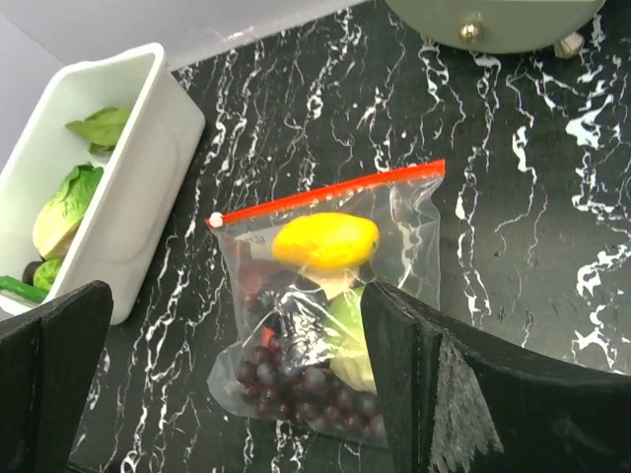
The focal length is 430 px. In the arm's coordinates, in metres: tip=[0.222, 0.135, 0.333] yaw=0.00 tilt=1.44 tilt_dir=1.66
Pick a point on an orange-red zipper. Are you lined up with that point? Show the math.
Orange-red zipper: at (431, 169)
Spot straight below the gripper: (438, 407)
Offset right in the picture ~ 0.054 m
Offset up in the picture ~ 0.182 m
Picture right, in the arm's axes = (cos(yaw), sin(yaw)) = (cos(0.00), sin(0.00)) = (1.000, 0.000)
Picture up, in the arm's axes = (-sin(yaw), cos(yaw)) = (0.000, 1.000)
Move = offset right * picture right + offset up * picture up = 0.054 * (1.000, 0.000) + 0.182 * (0.000, 1.000) = (0.054, 0.182) m
Target = tip + move = (0.222, 0.135) + (0.054, 0.182) = (0.276, 0.317) m
Length of the move = sqrt(0.054**2 + 0.182**2) = 0.190 m
Lined up (within 0.02 m)? 0.190 >= 0.02, so no
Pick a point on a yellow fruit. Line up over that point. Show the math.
Yellow fruit: at (326, 241)
Spot straight below the gripper: (438, 407)
Offset right in the picture ~ -0.054 m
Offset up in the picture ~ 0.147 m
Picture right, in the arm's axes = (cos(yaw), sin(yaw)) = (cos(0.00), sin(0.00)) = (1.000, 0.000)
Picture up, in the arm's axes = (-sin(yaw), cos(yaw)) = (0.000, 1.000)
Move = offset right * picture right + offset up * picture up = -0.054 * (1.000, 0.000) + 0.147 * (0.000, 1.000) = (-0.054, 0.147) m
Target = tip + move = (0.222, 0.135) + (-0.054, 0.147) = (0.168, 0.282) m
Length of the move = sqrt((-0.054)**2 + 0.147**2) = 0.157 m
Already lined up (within 0.02 m)? 0.157 >= 0.02, so no
